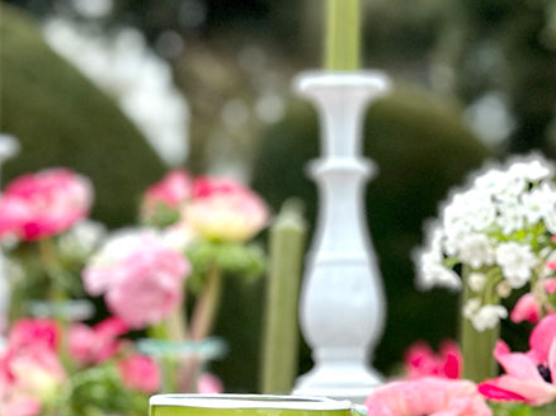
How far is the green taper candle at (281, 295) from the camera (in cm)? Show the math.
Opposite edges: (289, 200), (277, 394)
Actual size: about 15.5 cm
Size in the image = sqrt((289 - 277)^2 + (394 - 200)^2) = 194 px
Focal length: about 1790 px
Distance from the camera = focal length * actual size / size in the image = 1790 * 15.5 / 194 = 143.0 cm
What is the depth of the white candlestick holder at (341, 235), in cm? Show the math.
Opposite edges: (341, 72), (341, 397)
Actual size: about 27.0 cm
Size in the image = 397 - 72 = 325 px
Distance from the camera = focal length * actual size / size in the image = 1790 * 27.0 / 325 = 148.7 cm
